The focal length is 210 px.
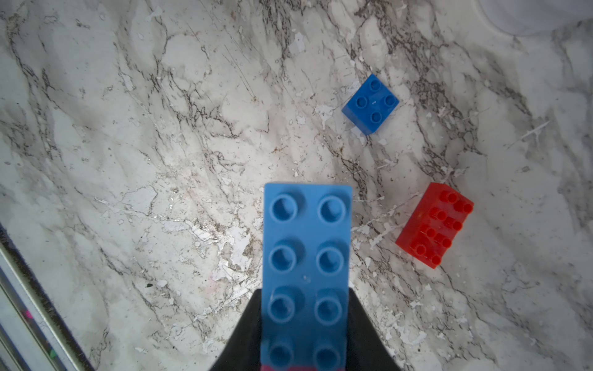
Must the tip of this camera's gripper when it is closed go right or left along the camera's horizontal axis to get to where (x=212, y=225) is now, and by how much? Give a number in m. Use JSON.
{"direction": "left", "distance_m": 0.080}

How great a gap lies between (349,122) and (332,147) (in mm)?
25

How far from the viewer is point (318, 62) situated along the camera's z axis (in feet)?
0.60

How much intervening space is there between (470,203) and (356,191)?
0.307ft

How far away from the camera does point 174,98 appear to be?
180 mm

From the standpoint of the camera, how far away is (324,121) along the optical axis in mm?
186

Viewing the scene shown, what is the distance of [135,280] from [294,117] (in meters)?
0.20

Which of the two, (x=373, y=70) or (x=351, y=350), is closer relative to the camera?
(x=351, y=350)

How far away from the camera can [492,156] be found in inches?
7.61

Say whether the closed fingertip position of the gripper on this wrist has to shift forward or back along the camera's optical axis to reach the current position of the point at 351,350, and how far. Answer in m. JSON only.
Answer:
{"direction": "back", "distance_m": 0.037}

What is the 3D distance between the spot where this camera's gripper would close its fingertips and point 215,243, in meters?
0.12

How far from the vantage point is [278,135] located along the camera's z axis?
18.6 cm

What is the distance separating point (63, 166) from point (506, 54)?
0.41 meters

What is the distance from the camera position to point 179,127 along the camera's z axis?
0.599ft

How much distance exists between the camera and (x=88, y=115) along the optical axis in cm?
18.0

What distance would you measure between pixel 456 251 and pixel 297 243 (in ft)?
0.69

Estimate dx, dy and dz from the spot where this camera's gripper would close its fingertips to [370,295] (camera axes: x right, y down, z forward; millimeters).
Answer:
(69, 50, 106)

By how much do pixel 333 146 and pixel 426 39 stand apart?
119 mm

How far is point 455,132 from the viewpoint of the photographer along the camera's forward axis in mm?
191

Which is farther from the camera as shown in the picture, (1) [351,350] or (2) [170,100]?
(2) [170,100]

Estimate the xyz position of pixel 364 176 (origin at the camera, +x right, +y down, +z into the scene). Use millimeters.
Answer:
(62, -6, 192)

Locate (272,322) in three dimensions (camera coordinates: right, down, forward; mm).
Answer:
(-8, 41, 65)

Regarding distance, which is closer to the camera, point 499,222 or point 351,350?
point 351,350

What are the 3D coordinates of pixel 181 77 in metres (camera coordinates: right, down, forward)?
(-0.101, -0.086, 0.179)

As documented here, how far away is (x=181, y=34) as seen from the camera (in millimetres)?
176
